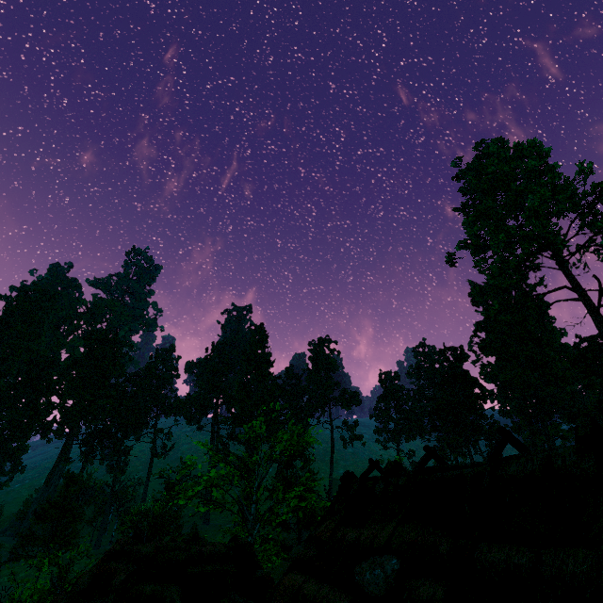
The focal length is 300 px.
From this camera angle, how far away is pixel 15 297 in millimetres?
49344

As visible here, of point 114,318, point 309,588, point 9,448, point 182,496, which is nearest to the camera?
point 309,588

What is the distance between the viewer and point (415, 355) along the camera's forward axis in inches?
2275

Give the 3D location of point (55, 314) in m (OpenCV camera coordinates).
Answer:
(-49.93, 2.58, 61.09)

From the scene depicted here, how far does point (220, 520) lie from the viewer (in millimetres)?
48219

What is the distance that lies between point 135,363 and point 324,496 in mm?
49925

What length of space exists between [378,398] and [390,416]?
365 cm

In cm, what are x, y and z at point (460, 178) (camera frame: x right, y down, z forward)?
(2577, -1996, 4894)

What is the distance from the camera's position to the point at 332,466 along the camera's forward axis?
49094 millimetres

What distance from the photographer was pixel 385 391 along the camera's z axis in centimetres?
5200

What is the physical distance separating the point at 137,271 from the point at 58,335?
20.9 meters

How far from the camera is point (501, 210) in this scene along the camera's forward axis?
35.3m

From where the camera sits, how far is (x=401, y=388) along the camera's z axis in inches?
2036

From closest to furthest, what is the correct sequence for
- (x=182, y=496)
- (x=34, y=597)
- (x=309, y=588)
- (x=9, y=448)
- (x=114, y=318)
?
(x=309, y=588) → (x=34, y=597) → (x=182, y=496) → (x=9, y=448) → (x=114, y=318)

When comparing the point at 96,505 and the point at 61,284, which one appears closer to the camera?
the point at 96,505

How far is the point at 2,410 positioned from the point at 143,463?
43.7m

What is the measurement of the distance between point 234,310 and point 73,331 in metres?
33.0

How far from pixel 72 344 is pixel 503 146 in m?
79.4

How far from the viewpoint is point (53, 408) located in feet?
137

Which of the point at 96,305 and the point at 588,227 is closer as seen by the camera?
the point at 588,227

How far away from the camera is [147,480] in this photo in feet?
156

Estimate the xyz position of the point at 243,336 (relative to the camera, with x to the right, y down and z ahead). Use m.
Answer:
(-13.14, 8.01, 68.38)

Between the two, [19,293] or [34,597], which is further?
[19,293]
